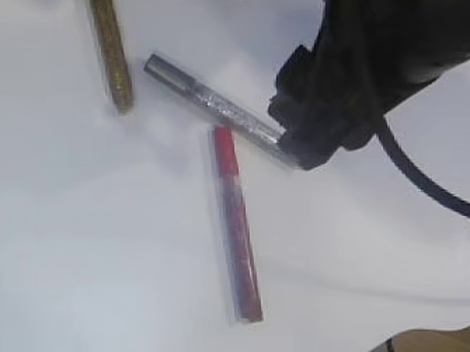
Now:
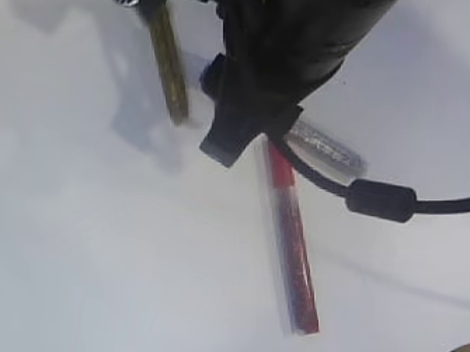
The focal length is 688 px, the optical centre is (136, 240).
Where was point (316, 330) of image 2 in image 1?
[260, 318]
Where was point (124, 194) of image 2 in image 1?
[69, 183]
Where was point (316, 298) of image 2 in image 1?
[260, 286]
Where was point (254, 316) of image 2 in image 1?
[200, 305]
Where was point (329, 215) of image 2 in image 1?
[269, 205]
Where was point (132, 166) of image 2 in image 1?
[78, 155]
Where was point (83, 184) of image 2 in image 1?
[28, 173]
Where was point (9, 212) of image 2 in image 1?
out of view
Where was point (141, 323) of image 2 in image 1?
[87, 313]
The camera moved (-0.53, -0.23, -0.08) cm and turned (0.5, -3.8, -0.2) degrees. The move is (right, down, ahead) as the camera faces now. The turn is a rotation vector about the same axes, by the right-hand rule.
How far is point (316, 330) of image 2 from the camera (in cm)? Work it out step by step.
Match in image 1: (260, 318)
Lens distortion: small
Without the rotation = (260, 318) rotated by (-0.5, 3.8, 0.2) degrees = (308, 326)
Disparity in x = 308 − 316 = -8 px, too small to triangulate
Estimated depth ≈ 45.1 cm
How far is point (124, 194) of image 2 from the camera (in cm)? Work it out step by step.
Match in image 1: (69, 183)
Lens distortion: small
Without the rotation = (69, 183) rotated by (-0.5, 3.8, 0.2) degrees = (115, 189)
Disparity in x = 115 − 124 = -9 px, too small to triangulate
Estimated depth ≈ 43.6 cm
